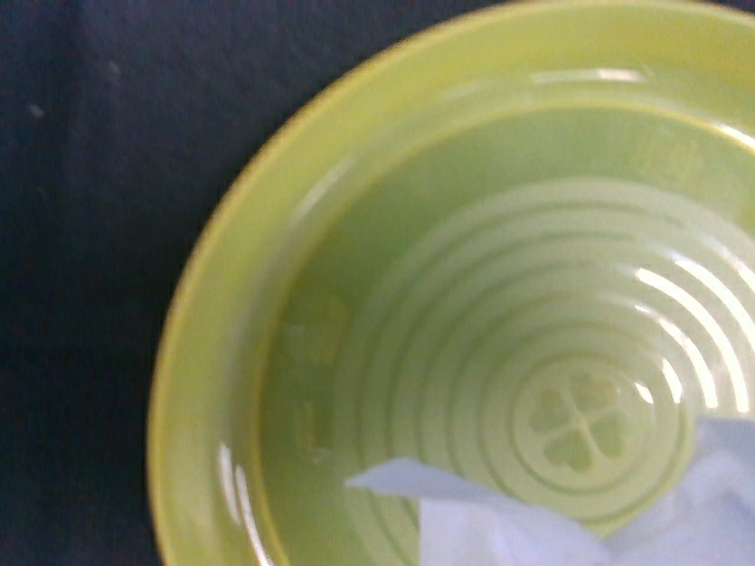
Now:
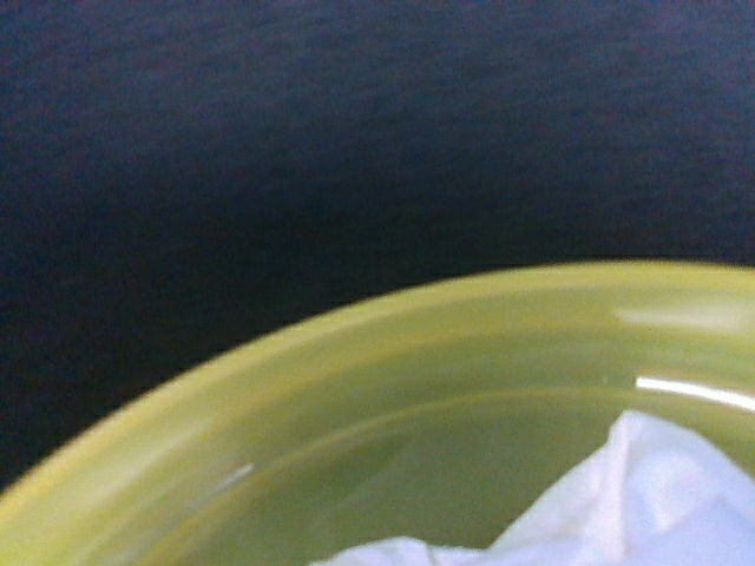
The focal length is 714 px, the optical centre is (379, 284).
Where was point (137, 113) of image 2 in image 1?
out of view
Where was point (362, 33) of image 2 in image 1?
out of view
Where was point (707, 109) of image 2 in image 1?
out of view
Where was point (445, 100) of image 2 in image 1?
out of view
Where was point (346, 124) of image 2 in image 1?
out of view
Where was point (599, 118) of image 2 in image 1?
out of view
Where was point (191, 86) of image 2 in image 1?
out of view
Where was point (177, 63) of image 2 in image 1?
out of view
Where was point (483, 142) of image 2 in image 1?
out of view
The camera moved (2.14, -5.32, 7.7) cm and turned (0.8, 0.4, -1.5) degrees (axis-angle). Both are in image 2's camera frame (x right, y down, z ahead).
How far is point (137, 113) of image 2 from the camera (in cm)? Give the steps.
Match in image 1: out of view, so can't triangulate
Depth ~ 9.8 cm
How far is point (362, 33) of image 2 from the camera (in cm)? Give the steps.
Match in image 1: out of view, so can't triangulate
Depth ~ 9.7 cm
